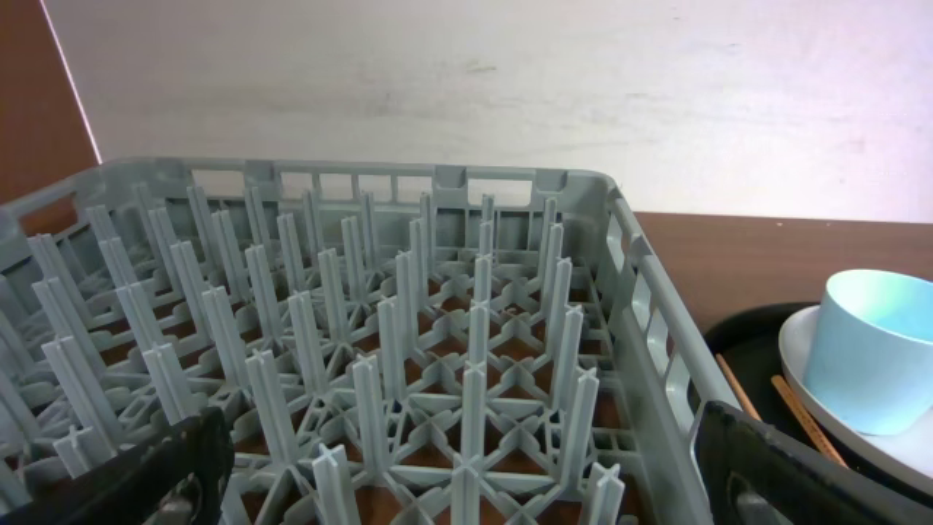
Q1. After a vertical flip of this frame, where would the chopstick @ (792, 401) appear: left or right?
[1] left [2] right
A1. 2

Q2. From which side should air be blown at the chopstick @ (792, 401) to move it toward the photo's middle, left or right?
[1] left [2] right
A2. 2

